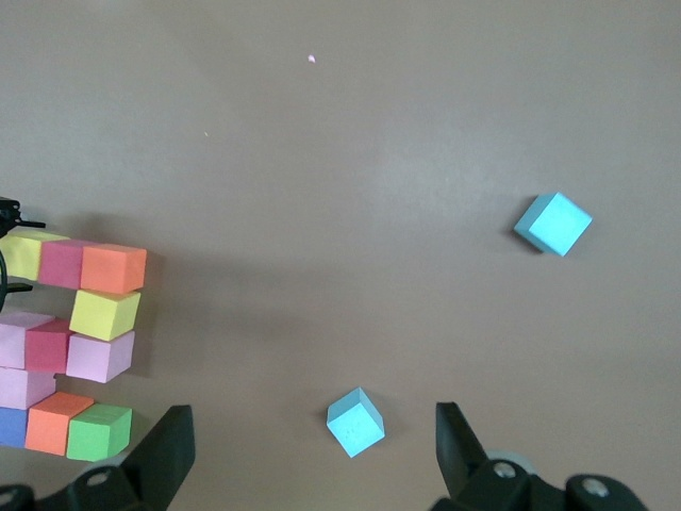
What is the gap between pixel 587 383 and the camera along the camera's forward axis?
0.61 metres

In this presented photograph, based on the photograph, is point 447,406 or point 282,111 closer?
point 447,406

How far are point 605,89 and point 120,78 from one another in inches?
27.21

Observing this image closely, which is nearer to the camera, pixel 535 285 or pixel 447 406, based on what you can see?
pixel 447 406

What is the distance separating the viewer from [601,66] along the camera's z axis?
563mm

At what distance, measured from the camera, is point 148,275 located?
0.63 metres

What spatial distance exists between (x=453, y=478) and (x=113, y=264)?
22.06 inches

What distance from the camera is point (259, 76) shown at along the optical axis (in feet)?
1.93

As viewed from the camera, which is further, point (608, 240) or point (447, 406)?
point (608, 240)

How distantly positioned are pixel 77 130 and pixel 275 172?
0.998ft

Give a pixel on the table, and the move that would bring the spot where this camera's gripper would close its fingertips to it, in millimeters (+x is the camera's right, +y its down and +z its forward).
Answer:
(314, 447), offset (-34, 238, 478)

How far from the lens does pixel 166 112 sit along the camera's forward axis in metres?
0.60

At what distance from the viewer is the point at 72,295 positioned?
635 mm

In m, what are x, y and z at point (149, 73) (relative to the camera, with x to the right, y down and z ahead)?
(-0.281, -0.266, 0.594)

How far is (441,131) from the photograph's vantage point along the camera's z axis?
583 millimetres

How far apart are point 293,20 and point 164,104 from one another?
0.22 meters

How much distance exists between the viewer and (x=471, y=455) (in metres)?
0.11

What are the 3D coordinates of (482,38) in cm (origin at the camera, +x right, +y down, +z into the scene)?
(19.4, -30.3, 56.7)
